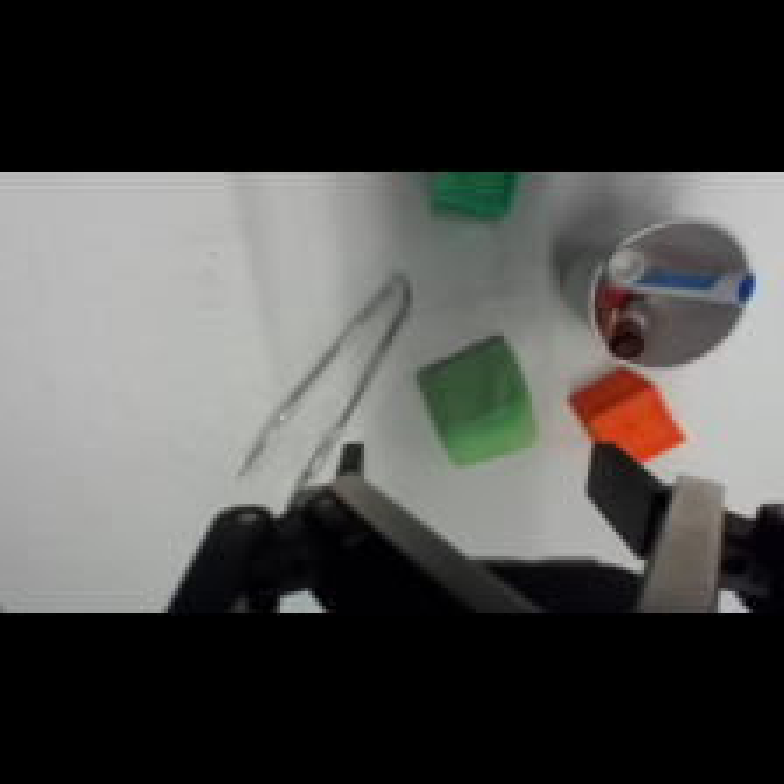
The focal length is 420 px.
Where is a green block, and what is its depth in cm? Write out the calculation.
Position in the image: (477, 400)
Edges: (461, 351), (496, 457)
Size in pixels = sqrt((496 - 461)^2 + (457 - 351)^2) = 112 px
Real size ≈ 10.1 cm
Distance from the camera = focal length * real size / size in pixels = 420 * 10.1 / 112 = 37.9 cm
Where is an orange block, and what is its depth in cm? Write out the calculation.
Position in the image: (624, 414)
Edges: (602, 377), (648, 459)
Size in pixels = sqrt((648 - 602)^2 + (459 - 377)^2) = 94 px
Real size ≈ 7.8 cm
Distance from the camera = focal length * real size / size in pixels = 420 * 7.8 / 94 = 34.9 cm
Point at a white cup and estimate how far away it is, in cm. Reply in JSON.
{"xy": [673, 288], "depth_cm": 27.4}
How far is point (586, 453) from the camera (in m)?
0.405
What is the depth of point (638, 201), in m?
0.337
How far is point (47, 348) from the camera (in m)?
0.401
